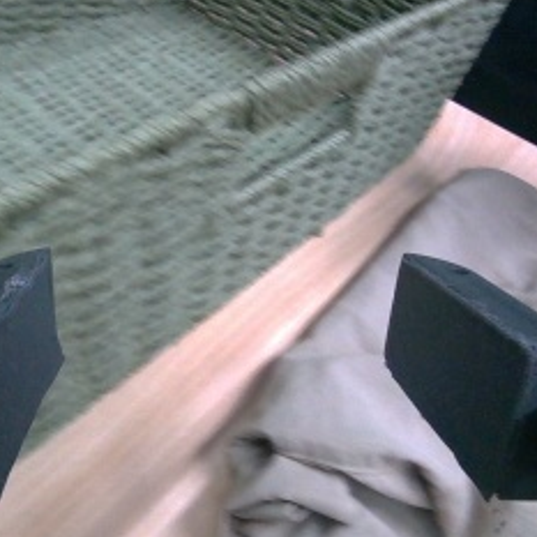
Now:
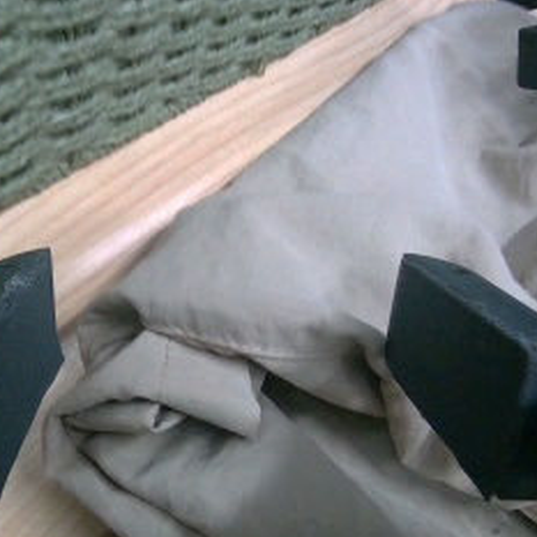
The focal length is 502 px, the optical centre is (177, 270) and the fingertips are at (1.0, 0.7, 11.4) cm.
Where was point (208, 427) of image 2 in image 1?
[322, 518]
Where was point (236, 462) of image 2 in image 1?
out of view
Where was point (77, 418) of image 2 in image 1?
[241, 512]
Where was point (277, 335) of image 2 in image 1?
[362, 459]
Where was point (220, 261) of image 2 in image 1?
[321, 411]
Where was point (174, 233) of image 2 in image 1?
[284, 385]
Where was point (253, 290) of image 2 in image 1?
[344, 430]
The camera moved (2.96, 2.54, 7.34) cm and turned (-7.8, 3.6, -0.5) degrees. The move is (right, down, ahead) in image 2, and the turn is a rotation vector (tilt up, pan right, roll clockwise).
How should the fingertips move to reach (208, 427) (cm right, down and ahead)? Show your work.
Same point in image 1: (322, 518)
Lens distortion: small
Without the rotation = (322, 518) rotated by (7.8, -3.6, 0.5) degrees = (280, 436)
Parallax in x = 280 - 208 = 72 px
Pixels from centre = 280 - 177 = 103 px
Depth = (focal length * move right - pixels from centre * move ahead) / parallax = (502 * 2.96 - 103 * 7.34) / 72 = (1485.92 - 756.02) / 72 = 729.9 / 72 = 10.1 cm
Right of the camera = (x - centre x) * depth / focal length = (208 - 177) * 10.1 / 502 = 0.6 cm
Down from the camera = (y - centre y) * depth / focal length = (427 - 270) * 10.1 / 502 = 3.2 cm
Offset = (right, down, depth) - fingertips = (0.6, 3.2, 10.1) - (1.0, 0.7, 11.4) = (-0.4, 2.5, -1.3) cm
Between the fingers? no
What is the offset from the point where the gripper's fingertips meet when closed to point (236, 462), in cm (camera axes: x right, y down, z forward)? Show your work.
Same point in image 1: out of view, so can't triangulate
Depth ≈ 10.3 cm
Right of the camera = (x - centre x) * depth / focal length = (236 - 177) * 10.3 / 502 = 1.2 cm
Down from the camera = (y - centre y) * depth / focal length = (462 - 270) * 10.3 / 502 = 3.9 cm
Offset = (right, down, depth) - fingertips = (1.2, 3.9, 10.3) - (1.0, 0.7, 11.4) = (0.2, 3.2, -1.1) cm
Between the fingers? no
